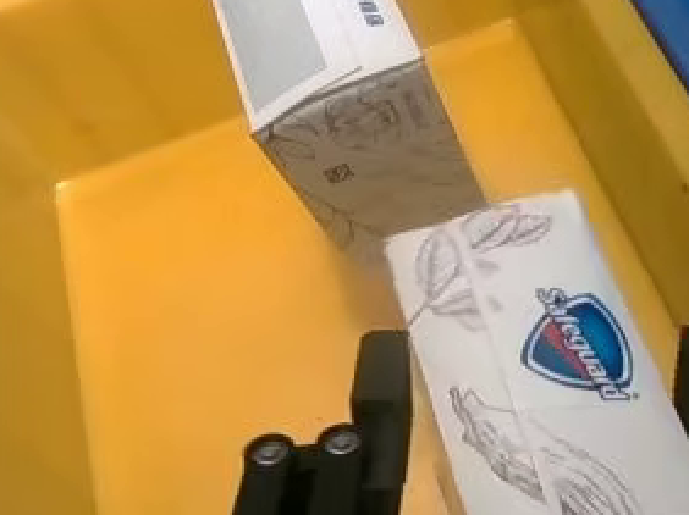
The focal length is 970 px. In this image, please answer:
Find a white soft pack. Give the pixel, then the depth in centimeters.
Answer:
[548,384], 14.2 centimeters

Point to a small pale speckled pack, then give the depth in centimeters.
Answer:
(321, 69), 16.4 centimeters

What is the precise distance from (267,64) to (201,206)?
13.4 centimetres

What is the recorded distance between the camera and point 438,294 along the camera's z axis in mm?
158

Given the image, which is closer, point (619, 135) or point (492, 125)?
point (619, 135)

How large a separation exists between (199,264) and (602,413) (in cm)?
17.3

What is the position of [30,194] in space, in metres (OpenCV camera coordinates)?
(-0.091, -0.019, 0.302)

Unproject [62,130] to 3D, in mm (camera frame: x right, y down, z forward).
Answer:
(-82, -38, 301)

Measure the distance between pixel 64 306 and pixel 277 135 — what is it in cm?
14.6

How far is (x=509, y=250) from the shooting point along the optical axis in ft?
0.509

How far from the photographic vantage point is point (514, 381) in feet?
0.471

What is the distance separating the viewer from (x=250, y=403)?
10.50 inches

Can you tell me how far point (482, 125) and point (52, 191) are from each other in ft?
0.441

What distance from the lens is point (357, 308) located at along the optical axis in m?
0.271

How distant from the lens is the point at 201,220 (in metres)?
0.298

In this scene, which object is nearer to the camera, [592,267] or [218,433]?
[592,267]

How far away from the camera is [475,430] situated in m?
0.144

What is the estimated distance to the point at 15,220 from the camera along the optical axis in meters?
0.286

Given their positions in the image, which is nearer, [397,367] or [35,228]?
[397,367]
